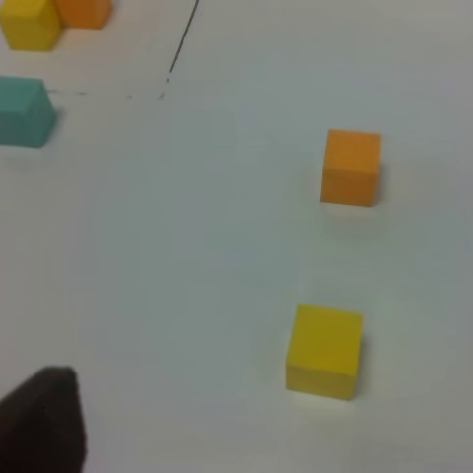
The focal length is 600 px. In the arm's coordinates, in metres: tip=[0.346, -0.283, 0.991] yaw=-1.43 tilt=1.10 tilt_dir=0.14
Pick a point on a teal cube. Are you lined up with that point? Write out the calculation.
Teal cube: at (16, 110)
Spot straight below the gripper: below the image
Error right in the image ~ -0.190 m
Error up in the image ~ 0.338 m
Image right, in the arm's axes = (cos(yaw), sin(yaw)) = (cos(-1.43), sin(-1.43)) = (0.140, -0.990)
Image up, in the arm's axes = (-sin(yaw), cos(yaw)) = (0.990, 0.140)
Move = error right * image right + error up * image up = -0.190 * (0.140, -0.990) + 0.338 * (0.990, 0.140) = (0.308, 0.235) m
Target = tip + move = (0.346, -0.283) + (0.308, 0.235) = (0.654, -0.048) m
Distance to move = sqrt(0.308**2 + 0.235**2) = 0.387 m
Lined up (within 0.02 m)? 0.387 >= 0.02, so no
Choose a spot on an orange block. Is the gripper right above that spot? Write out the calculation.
Orange block: at (353, 152)
Spot straight below the gripper: below the image
Error right in the image ~ 0.072 m
Error up in the image ~ 0.281 m
Image right, in the arm's axes = (cos(yaw), sin(yaw)) = (cos(-1.43), sin(-1.43)) = (0.140, -0.990)
Image up, in the arm's axes = (-sin(yaw), cos(yaw)) = (0.990, 0.140)
Move = error right * image right + error up * image up = 0.072 * (0.140, -0.990) + 0.281 * (0.990, 0.140) = (0.288, -0.032) m
Target = tip + move = (0.346, -0.283) + (0.288, -0.032) = (0.634, -0.315) m
Distance to move = sqrt(0.288**2 + (-0.032)**2) = 0.290 m
Lined up (within 0.02 m)? 0.290 >= 0.02, so no
